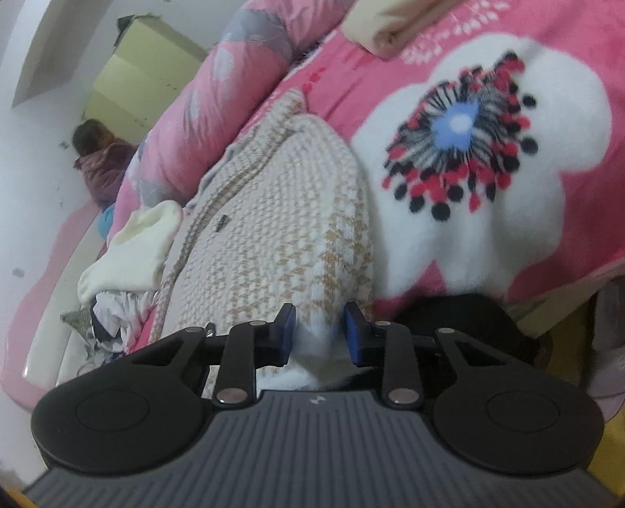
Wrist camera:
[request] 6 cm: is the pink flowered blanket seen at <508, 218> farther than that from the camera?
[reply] yes
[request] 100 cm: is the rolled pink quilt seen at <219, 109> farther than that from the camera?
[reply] no
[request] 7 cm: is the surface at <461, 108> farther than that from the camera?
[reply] yes
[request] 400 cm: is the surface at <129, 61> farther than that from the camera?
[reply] no
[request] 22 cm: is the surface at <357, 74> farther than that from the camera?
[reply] yes
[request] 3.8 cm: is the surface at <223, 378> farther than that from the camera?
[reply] yes
